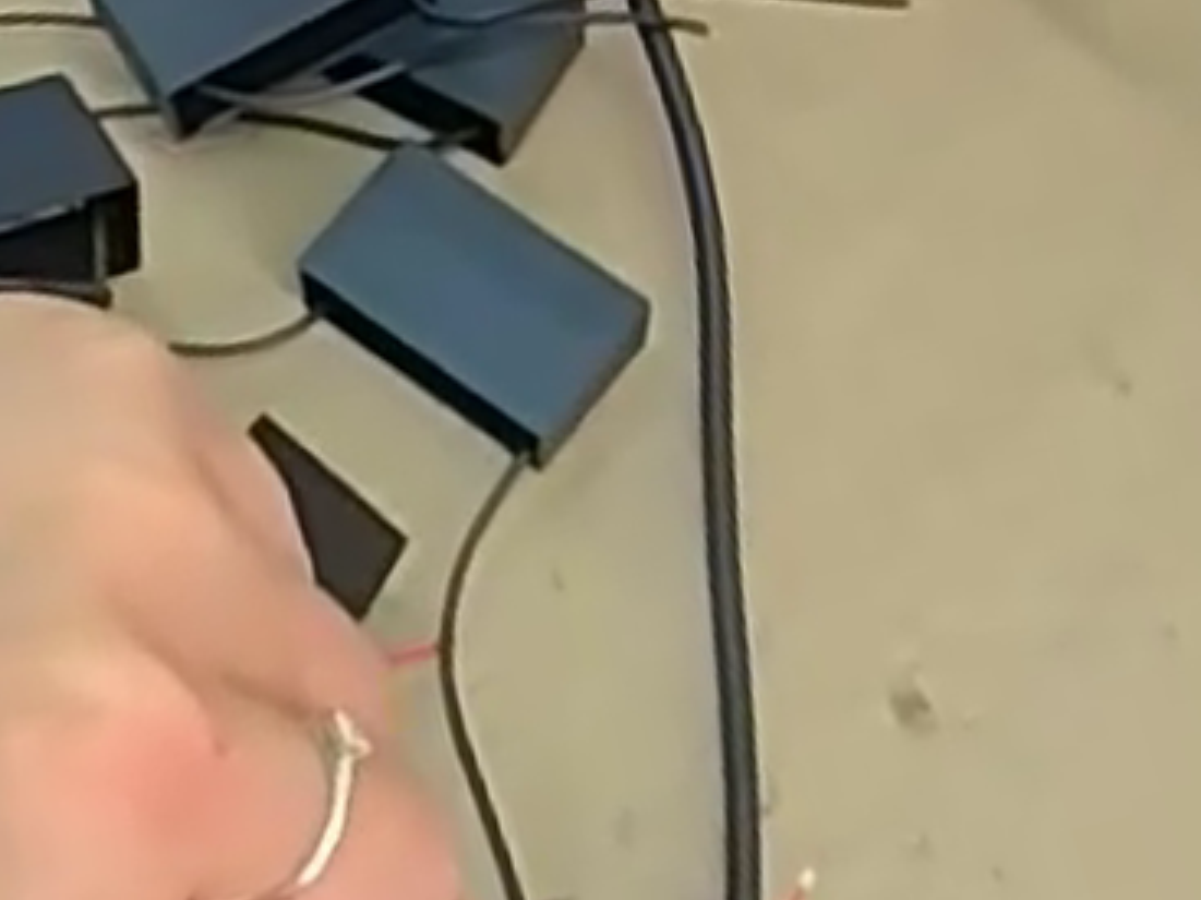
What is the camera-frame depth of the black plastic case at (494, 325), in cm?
37.0
